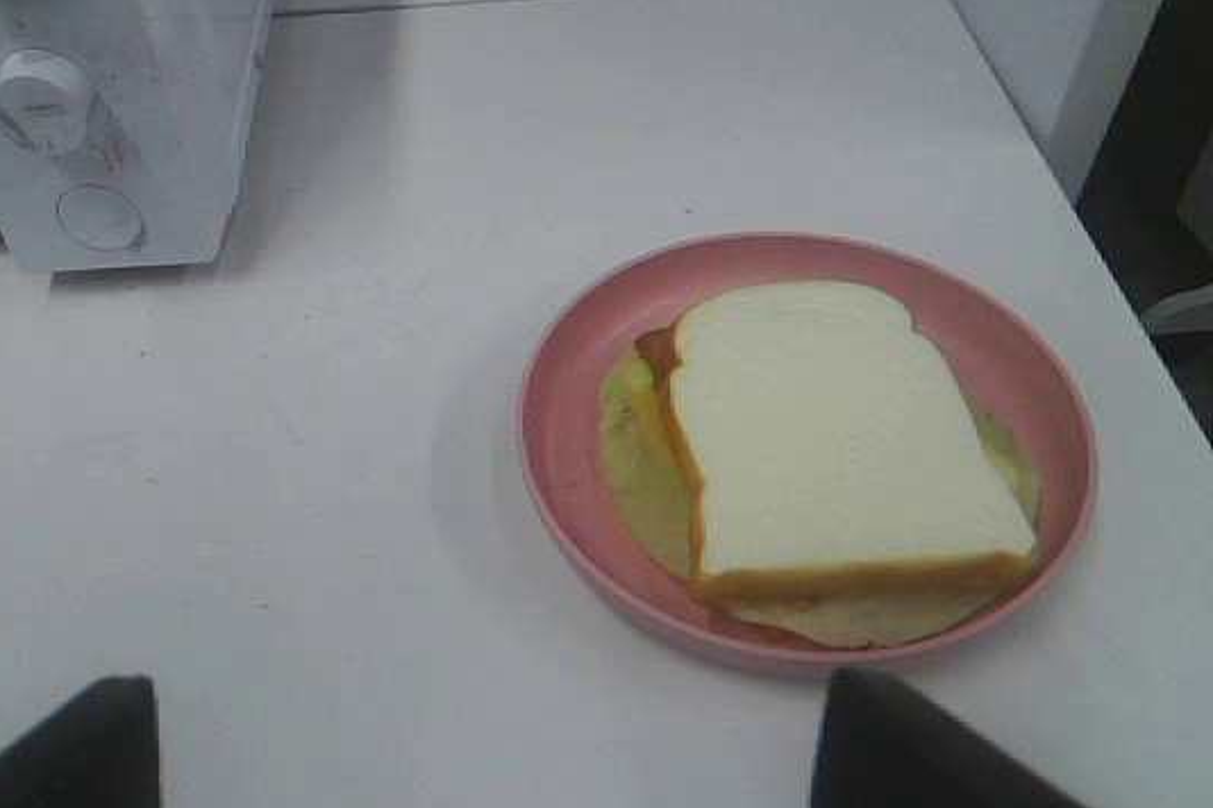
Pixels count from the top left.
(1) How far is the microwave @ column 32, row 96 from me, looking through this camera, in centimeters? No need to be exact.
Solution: Around 44 cm.
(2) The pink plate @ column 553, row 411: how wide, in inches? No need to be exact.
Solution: Around 8 in.
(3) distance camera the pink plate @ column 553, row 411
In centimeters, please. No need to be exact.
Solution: Around 45 cm.
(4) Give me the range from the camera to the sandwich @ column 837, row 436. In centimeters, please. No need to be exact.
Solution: Around 39 cm.
